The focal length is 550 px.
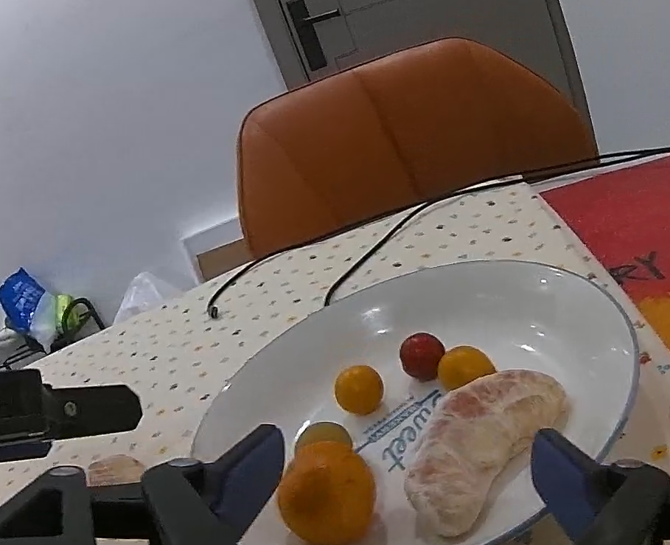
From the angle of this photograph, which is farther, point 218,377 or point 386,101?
point 386,101

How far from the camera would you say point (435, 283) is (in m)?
0.30

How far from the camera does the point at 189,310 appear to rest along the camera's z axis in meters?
0.53

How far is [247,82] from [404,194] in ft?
3.56

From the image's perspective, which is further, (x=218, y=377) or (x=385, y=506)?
(x=218, y=377)

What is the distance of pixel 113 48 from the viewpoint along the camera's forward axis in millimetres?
1563

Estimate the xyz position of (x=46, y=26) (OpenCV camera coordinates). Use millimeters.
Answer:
(-989, -825, 1531)

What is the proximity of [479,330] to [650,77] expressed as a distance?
3.672 ft

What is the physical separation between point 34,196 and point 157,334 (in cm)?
159.2

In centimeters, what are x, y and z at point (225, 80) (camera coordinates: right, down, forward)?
(-34.6, -58.7, 159.6)

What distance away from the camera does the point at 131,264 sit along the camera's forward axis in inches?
72.22

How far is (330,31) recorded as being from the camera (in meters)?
1.52

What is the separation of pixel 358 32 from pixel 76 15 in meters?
0.93

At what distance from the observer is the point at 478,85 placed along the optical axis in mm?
673

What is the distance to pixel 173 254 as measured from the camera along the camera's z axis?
181.5 cm

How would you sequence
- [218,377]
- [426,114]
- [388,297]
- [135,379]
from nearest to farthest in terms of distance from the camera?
[388,297]
[218,377]
[135,379]
[426,114]

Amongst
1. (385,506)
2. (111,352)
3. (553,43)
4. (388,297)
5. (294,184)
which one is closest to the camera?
(385,506)

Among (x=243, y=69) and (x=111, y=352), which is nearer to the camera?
(x=111, y=352)

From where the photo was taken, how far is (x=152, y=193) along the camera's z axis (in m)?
1.74

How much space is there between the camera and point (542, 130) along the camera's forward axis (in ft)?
2.14

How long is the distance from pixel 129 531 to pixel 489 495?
145 millimetres

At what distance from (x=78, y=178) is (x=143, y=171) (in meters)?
0.25

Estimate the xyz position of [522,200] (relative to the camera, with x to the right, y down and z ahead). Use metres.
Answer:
(0.161, -0.064, 0.457)
